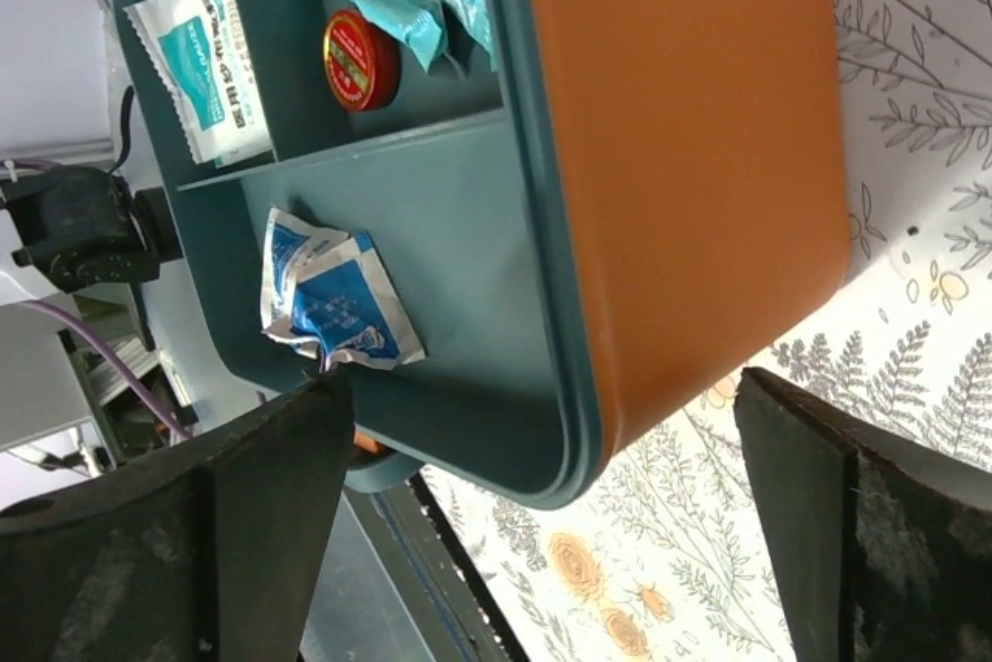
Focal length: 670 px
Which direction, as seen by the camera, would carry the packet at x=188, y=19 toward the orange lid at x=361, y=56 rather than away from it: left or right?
Right
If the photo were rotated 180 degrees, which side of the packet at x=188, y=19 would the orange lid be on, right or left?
Left
